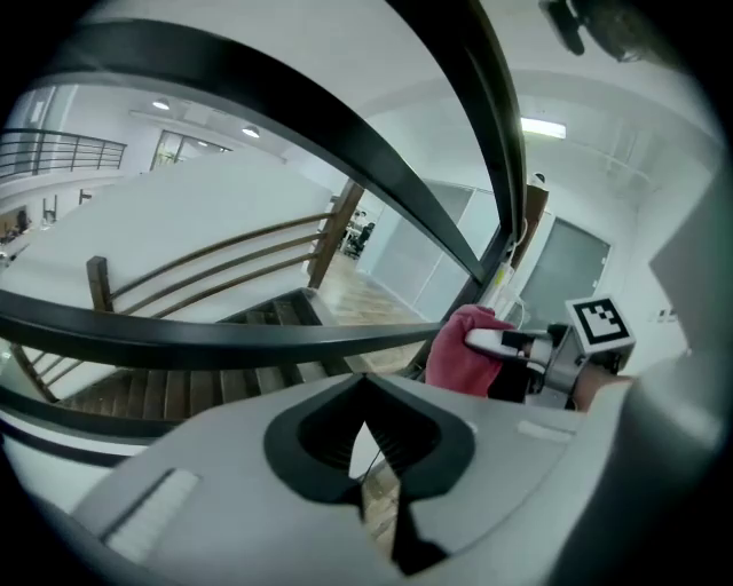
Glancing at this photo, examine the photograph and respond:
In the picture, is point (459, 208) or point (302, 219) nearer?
point (302, 219)

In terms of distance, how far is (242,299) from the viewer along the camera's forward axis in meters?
1.344

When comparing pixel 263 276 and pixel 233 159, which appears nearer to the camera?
pixel 233 159

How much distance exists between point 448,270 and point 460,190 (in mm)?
1390

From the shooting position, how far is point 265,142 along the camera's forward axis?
3916 mm

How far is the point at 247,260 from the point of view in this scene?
1238 mm

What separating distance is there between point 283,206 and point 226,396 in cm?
139.0

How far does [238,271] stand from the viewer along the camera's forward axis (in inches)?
48.78

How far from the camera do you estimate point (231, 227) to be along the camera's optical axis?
3.631 feet

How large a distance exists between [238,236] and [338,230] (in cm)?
82.4

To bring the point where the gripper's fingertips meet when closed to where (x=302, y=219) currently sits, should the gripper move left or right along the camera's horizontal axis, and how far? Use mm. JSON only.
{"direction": "left", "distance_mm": 503}

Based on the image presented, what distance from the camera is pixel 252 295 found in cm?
138.7

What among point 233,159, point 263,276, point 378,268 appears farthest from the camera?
point 378,268

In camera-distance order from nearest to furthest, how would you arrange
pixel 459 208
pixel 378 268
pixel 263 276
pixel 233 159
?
pixel 233 159
pixel 263 276
pixel 459 208
pixel 378 268

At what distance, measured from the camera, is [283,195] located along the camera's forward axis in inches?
47.24

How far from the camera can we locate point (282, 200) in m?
1.215

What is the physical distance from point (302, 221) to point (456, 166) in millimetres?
2870

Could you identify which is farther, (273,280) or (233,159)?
(273,280)

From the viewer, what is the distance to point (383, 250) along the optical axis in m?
3.359

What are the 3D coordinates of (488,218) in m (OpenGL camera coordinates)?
(1.832, 1.075, -2.094)

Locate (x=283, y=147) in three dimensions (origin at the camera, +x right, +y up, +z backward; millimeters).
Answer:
(-2516, 4605, -4277)

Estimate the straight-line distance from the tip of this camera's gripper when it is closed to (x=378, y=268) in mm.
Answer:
3386

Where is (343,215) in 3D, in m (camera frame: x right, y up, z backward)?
(-0.174, 0.670, -1.451)

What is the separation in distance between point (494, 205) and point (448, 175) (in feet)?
3.307

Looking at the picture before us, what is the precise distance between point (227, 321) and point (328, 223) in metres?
1.243

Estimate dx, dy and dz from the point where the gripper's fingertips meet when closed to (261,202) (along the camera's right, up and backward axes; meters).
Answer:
(-0.782, 0.742, -1.024)
